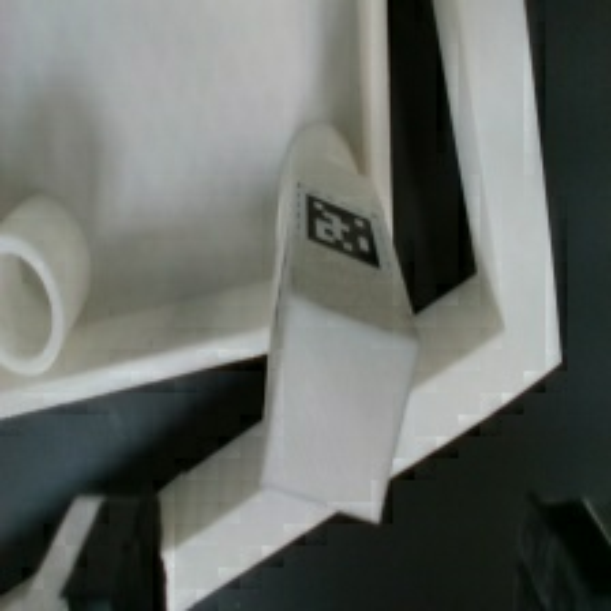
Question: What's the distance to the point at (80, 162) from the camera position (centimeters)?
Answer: 17.0 centimeters

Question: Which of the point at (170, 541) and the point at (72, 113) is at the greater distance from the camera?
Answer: the point at (170, 541)

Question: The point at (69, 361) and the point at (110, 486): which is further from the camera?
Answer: the point at (110, 486)

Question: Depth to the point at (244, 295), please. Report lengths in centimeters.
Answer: 18.6 centimeters

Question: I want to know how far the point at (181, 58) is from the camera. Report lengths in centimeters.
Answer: 16.3 centimeters

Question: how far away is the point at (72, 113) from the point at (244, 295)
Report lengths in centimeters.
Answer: 7.7 centimeters

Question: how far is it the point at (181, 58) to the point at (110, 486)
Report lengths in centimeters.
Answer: 12.5 centimeters

